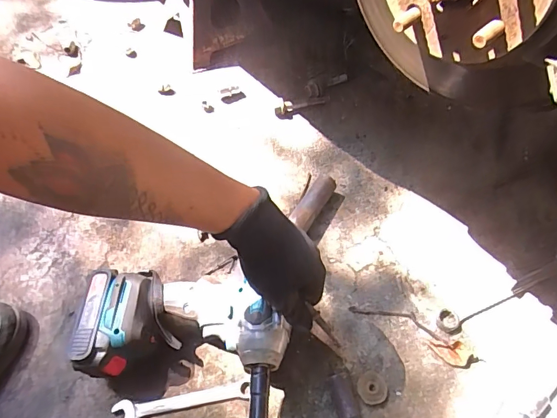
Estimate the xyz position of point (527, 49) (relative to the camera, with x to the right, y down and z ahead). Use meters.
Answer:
(0.185, -0.118, 0.312)

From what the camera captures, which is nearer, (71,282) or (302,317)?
(302,317)

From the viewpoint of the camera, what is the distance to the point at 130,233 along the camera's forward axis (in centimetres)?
60.8

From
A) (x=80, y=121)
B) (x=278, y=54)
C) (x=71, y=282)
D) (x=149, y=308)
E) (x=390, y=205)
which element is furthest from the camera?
(x=278, y=54)

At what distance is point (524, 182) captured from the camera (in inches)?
25.42

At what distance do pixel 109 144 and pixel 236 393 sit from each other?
0.35 m

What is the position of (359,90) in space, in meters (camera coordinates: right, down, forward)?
(0.145, -0.213, 0.753)

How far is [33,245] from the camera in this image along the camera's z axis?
592 mm

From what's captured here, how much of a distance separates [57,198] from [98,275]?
246 millimetres

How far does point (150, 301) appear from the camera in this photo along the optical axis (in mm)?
480

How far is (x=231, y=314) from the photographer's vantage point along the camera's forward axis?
459 mm

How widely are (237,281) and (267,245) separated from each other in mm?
145

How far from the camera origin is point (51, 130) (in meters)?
0.24

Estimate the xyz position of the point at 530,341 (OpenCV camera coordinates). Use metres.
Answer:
(0.309, 0.163, 0.519)

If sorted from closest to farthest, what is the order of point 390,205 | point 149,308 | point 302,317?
point 302,317 → point 149,308 → point 390,205

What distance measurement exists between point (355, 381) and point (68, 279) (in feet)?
1.30

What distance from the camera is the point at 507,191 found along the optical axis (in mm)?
643

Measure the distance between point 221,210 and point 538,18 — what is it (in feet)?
0.85

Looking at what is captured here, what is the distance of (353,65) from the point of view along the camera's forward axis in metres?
0.79

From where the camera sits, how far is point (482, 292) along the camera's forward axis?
1.827ft

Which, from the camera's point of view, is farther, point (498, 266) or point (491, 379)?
point (498, 266)

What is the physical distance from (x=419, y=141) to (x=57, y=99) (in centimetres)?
56.7

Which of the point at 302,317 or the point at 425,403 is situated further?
the point at 425,403
